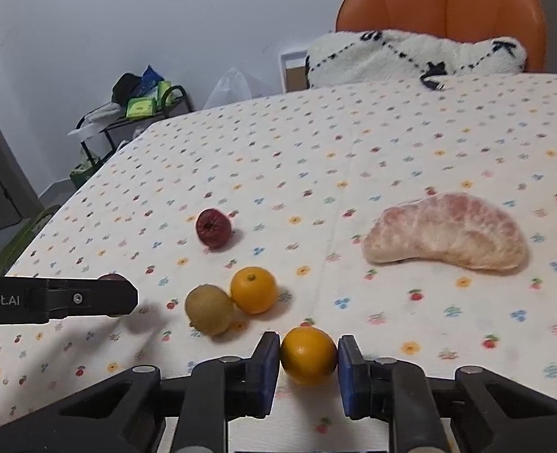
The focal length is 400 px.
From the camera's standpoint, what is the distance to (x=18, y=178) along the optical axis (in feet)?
7.58

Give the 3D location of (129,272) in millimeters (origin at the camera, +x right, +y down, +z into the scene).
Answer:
(-109, 32, 275)

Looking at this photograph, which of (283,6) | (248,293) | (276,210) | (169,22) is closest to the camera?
(248,293)

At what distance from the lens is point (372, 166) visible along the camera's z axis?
0.971ft

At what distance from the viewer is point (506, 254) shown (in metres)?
0.18

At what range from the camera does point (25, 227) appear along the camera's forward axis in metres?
2.41

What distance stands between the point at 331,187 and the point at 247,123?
0.19 m

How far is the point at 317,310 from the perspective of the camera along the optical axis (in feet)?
0.66

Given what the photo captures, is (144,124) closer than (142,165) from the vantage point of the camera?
No

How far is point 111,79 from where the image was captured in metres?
1.91

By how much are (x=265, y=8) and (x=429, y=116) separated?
1.47 meters

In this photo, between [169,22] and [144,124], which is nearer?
[169,22]

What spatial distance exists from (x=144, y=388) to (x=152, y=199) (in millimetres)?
297

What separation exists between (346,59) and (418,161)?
1.875ft

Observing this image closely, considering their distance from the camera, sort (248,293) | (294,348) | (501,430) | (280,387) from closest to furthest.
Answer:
(501,430), (294,348), (280,387), (248,293)

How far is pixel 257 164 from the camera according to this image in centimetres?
35.0

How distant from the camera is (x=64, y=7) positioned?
1673mm

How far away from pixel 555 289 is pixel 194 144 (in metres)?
0.38

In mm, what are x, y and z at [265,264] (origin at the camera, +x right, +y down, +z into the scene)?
(-8, 23, 240)

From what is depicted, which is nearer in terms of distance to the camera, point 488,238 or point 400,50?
point 488,238

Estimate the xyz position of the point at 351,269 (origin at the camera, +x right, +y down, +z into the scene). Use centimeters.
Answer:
(4.1, 2.3, 21.6)

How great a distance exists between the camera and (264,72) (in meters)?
1.72

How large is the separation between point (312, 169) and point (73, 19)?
6.896ft
